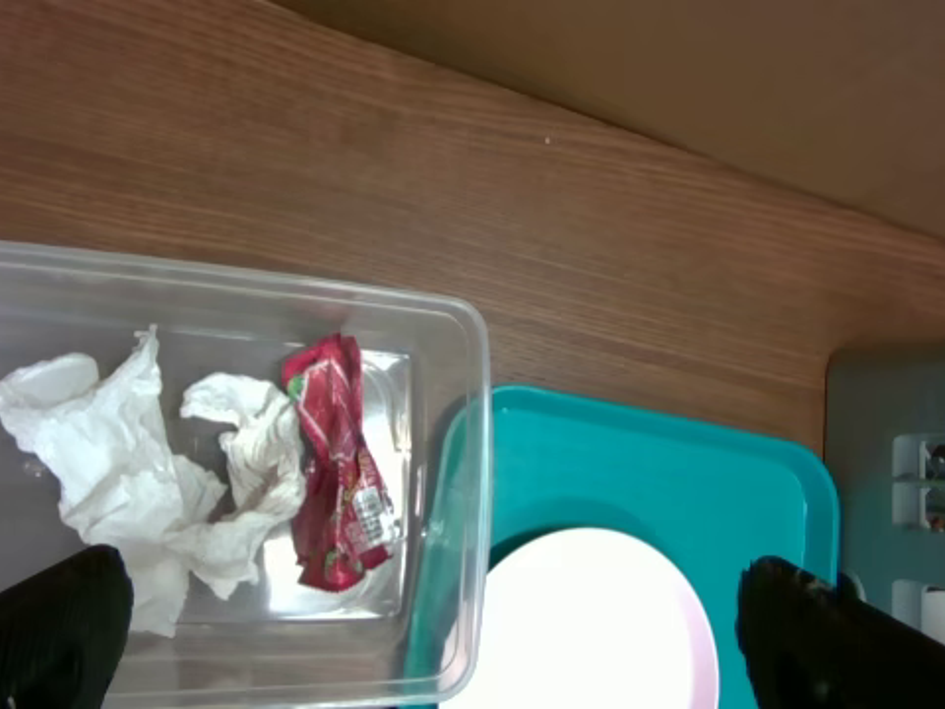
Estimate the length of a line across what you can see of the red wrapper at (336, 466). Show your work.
True size ≈ 13.2 cm
Edges: (324, 340), (349, 585)
Size in the image = √((349 − 324)² + (585 − 340)²) = 246 px
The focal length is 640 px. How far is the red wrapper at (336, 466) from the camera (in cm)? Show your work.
Distance from the camera = focal length × true size / size in the image = 640 × 13.2 / 246 = 34.3 cm
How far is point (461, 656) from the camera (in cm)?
29.1
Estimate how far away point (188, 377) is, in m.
0.358
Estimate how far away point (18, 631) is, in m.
0.071
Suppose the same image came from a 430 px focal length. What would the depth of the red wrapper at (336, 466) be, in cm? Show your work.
Distance from the camera = focal length × true size / size in the image = 430 × 13.2 / 246 = 23.1 cm
